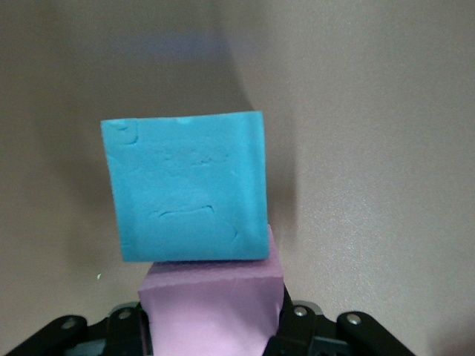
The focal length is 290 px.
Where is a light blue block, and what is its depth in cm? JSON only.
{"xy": [188, 174], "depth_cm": 11.0}
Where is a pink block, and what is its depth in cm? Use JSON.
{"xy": [206, 308], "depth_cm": 11.7}
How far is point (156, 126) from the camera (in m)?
0.107
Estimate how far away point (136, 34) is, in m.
0.157
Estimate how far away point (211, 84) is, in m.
0.159
